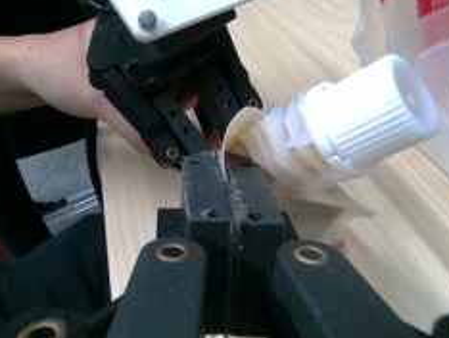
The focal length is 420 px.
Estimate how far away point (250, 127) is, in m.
0.121
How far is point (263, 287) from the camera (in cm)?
7.8
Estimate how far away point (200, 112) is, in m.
0.240
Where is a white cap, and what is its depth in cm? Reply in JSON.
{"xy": [369, 112], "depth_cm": 9.1}
